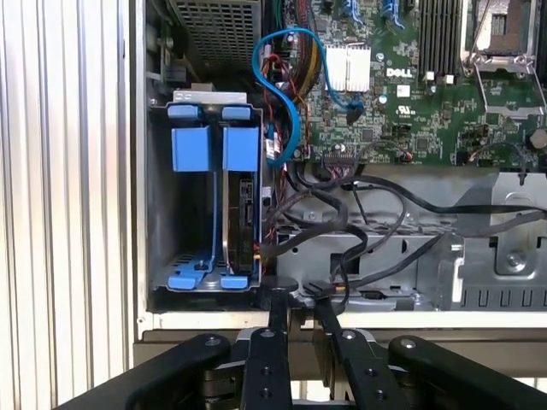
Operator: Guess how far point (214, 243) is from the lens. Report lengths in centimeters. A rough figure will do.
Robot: 25 centimeters.
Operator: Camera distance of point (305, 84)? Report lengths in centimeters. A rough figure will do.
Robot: 28 centimeters.
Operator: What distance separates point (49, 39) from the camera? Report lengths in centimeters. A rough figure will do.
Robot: 34 centimeters.
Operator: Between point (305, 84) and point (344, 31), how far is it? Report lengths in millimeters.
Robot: 102 millimeters.
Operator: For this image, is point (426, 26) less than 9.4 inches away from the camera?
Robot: No.
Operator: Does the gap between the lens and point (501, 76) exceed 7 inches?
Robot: Yes.
